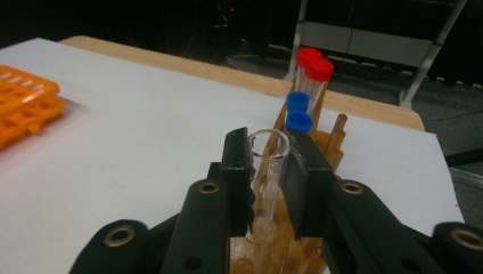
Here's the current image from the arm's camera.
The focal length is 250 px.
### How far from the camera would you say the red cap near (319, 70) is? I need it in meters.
0.191 m from the camera.

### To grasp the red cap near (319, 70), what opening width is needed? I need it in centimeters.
The red cap near (319, 70): about 1.9 cm.

